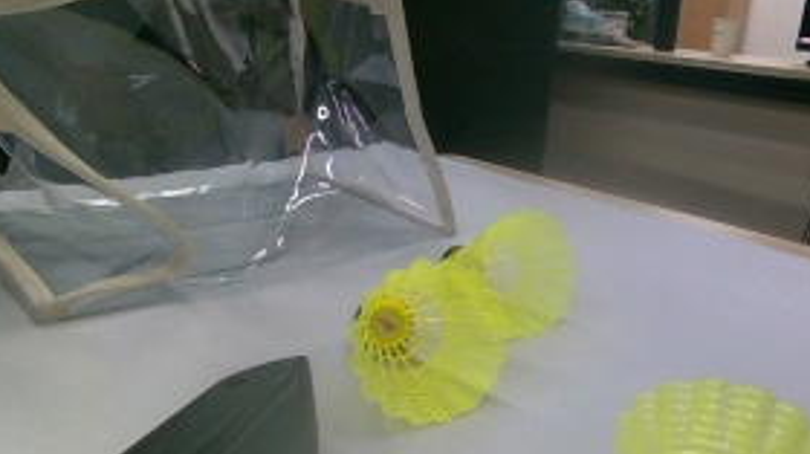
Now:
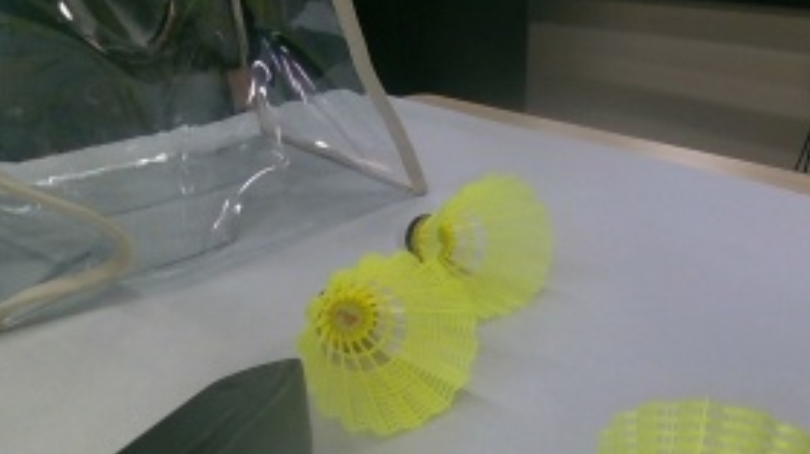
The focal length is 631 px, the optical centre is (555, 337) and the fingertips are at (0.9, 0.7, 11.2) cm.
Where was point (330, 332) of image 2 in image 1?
[371, 336]
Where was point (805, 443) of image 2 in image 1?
[802, 421]
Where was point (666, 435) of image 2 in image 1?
[681, 408]
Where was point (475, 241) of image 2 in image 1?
[503, 272]
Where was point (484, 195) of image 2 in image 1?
[515, 229]
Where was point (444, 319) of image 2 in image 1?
[476, 329]
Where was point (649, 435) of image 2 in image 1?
[666, 409]
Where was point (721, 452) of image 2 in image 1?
[729, 423]
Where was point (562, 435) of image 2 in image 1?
[579, 436]
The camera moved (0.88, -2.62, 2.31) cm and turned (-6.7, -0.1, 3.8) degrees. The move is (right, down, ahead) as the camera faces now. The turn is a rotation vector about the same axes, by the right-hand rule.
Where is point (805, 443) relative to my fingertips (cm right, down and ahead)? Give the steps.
In image 1: (802, 421)
Lens distortion: small
With the camera's turn undone = (802, 421) rotated by (6.7, 0.1, -3.8) degrees = (804, 330)
Parallax in y = 330 - 443 = -113 px
Pixels from centre = 330 - 337 = -7 px
Depth = (focal length * move down - pixels from centre * move ahead) / parallax = (631 * (-2.62) - (-7) * 2.31) / (-113) = (-1653.22 - (-16.17)) / (-113) = -1637.05 / (-113) = 14.5 cm
Right of the camera = (x - centre x) * depth / focal length = (805 - 555) * 14.5 / 631 = 5.7 cm
Down from the camera = (y - centre y) * depth / focal length = (443 - 337) * 14.5 / 631 = 2.4 cm
Offset = (right, down, depth) - fingertips = (5.7, 2.4, 14.5) - (0.9, 0.7, 11.2) = (4.8, 1.7, 3.3) cm
Between the fingers? no
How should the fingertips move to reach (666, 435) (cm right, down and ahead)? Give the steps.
In image 1: (681, 408)
Lens distortion: small
With the camera's turn undone = (681, 408) rotated by (6.7, 0.1, -3.8) degrees = (683, 325)
Parallax in y = 325 - 435 = -110 px
Pixels from centre = 325 - 337 = -12 px
Depth = (focal length * move down - pixels from centre * move ahead) / parallax = (631 * (-2.62) - (-12) * 2.31) / (-110) = (-1653.22 - (-27.72)) / (-110) = -1625.5 / (-110) = 14.8 cm
Right of the camera = (x - centre x) * depth / focal length = (666 - 555) * 14.8 / 631 = 2.6 cm
Down from the camera = (y - centre y) * depth / focal length = (435 - 337) * 14.8 / 631 = 2.3 cm
Offset = (right, down, depth) - fingertips = (2.6, 2.3, 14.8) - (0.9, 0.7, 11.2) = (1.7, 1.6, 3.6) cm
Between the fingers? no
